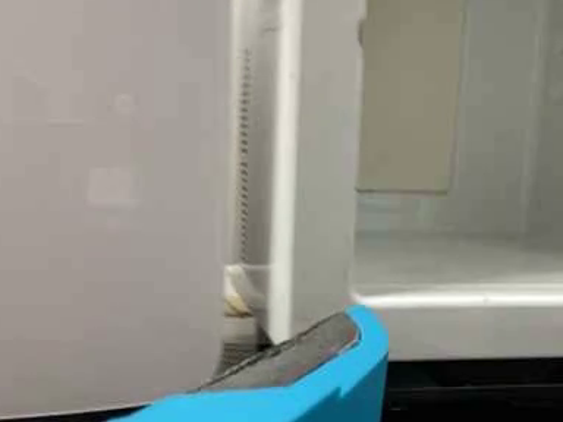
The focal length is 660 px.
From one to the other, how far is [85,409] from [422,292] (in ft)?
0.655

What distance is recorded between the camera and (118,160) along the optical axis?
344 mm

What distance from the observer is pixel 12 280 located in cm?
34.7

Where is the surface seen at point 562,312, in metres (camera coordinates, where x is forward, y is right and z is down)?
(0.367, 0.155, 0.056)

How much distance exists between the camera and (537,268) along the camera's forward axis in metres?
0.460

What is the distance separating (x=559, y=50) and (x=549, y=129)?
68 millimetres

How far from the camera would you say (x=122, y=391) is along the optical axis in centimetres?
36.2

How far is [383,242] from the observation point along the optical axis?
0.547 metres

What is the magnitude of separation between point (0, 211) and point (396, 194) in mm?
367

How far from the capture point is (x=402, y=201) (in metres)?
0.611

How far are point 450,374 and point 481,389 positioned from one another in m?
0.017

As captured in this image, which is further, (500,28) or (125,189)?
(500,28)

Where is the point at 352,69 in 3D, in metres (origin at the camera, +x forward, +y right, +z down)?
(0.323, 0.034, -0.068)

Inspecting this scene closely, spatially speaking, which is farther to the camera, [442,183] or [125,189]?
[442,183]

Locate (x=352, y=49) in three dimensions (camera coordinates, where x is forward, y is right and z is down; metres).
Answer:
(0.322, 0.034, -0.077)

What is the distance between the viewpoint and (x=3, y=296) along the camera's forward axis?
0.348m

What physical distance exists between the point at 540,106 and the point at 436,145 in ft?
0.337

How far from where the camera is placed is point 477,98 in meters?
0.604

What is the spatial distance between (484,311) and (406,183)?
0.846ft

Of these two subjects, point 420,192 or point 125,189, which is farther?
point 420,192

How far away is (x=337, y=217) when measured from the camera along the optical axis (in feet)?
1.088
